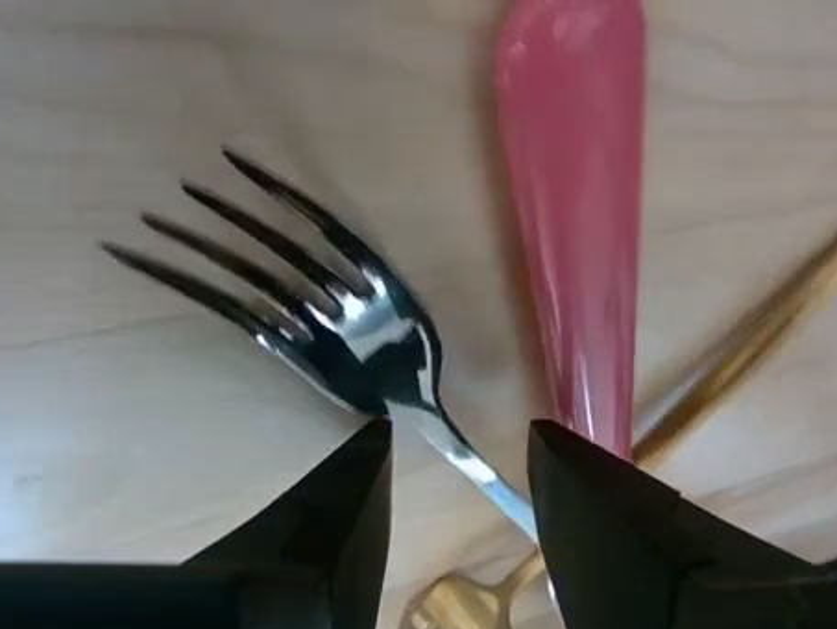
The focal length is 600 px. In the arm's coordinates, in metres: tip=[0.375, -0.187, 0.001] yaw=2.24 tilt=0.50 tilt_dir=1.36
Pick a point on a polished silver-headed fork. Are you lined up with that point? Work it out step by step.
Polished silver-headed fork: pixel (353, 341)
Spot straight below the gripper: (446, 421)
Offset right in the picture ≈ -0.016 m
Offset up in the picture ≈ 0.024 m
Picture right, in the arm's axes = (cos(yaw), sin(yaw)) = (cos(2.24), sin(2.24)) = (-0.620, 0.784)
Picture up, in the arm's axes = (-sin(yaw), cos(yaw)) = (-0.784, -0.620)
Move = offset right × picture right + offset up × picture up = -0.016 × (-0.620, 0.784) + 0.024 × (-0.784, -0.620) = (-0.009, -0.027) m
Goal = tip + move = (0.375, -0.187) + (-0.009, -0.027) = (0.366, -0.214) m
Length of the move = √((-0.009)² + (-0.027)²) = 0.028 m
Lined up (within 0.02 m)? 0.028 ≥ 0.02, so no
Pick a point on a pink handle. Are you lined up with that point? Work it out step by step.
Pink handle: pixel (571, 39)
Spot straight below the gripper: (446, 421)
Offset right in the picture ≈ 0.014 m
Offset up in the picture ≈ 0.066 m
Picture right, in the arm's axes = (cos(yaw), sin(yaw)) = (cos(2.24), sin(2.24)) = (-0.620, 0.784)
Picture up, in the arm's axes = (-sin(yaw), cos(yaw)) = (-0.784, -0.620)
Move = offset right × picture right + offset up × picture up = 0.014 × (-0.620, 0.784) + 0.066 × (-0.784, -0.620) = (-0.060, -0.030) m
Goal = tip + move = (0.375, -0.187) + (-0.060, -0.030) = (0.315, -0.217) m
Length of the move = √((-0.060)² + (-0.030)²) = 0.067 m
Lined up (within 0.02 m)? 0.067 ≥ 0.02, so no
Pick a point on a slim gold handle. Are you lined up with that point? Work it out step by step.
Slim gold handle: pixel (826, 271)
Spot straight below the gripper: (446, 421)
Offset right in the picture ≈ 0.080 m
Offset up in the picture ≈ 0.018 m
Picture right, in the arm's axes = (cos(yaw), sin(yaw)) = (cos(2.24), sin(2.24)) = (-0.620, 0.784)
Picture up, in the arm's axes = (-sin(yaw), cos(yaw)) = (-0.784, -0.620)
Move = offset right × picture right + offset up × picture up = 0.080 × (-0.620, 0.784) + 0.018 × (-0.784, -0.620) = (-0.064, 0.052) m
Goal = tip + move = (0.375, -0.187) + (-0.064, 0.052) = (0.311, -0.135) m
Length of the move = √((-0.064)² + 0.052²) = 0.082 m
Lined up (within 0.02 m)? 0.082 ≥ 0.02, so no
